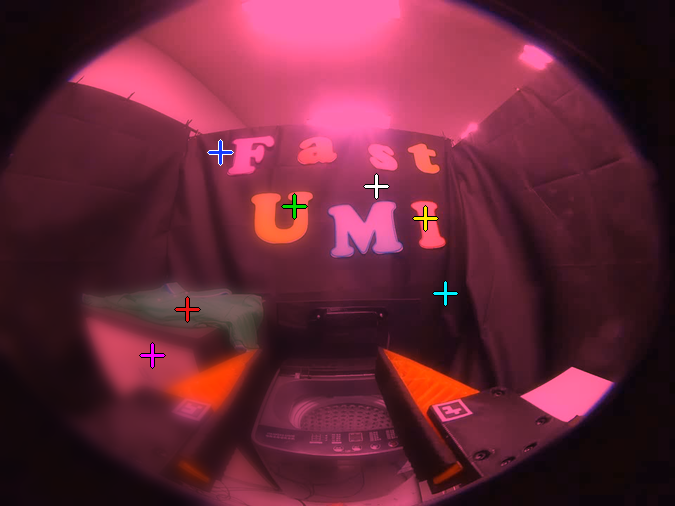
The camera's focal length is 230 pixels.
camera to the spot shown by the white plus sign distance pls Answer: 1.171 meters
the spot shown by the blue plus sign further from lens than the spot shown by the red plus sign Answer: yes
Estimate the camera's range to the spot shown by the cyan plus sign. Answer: 1.109 meters
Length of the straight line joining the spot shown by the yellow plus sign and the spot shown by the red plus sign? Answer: 1.151 meters
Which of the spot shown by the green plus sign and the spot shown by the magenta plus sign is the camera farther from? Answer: the spot shown by the green plus sign
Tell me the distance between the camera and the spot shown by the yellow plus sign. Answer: 1.155 meters
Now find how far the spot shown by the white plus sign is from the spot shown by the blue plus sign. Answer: 0.952 meters
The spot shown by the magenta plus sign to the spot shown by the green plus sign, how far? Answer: 1.040 meters
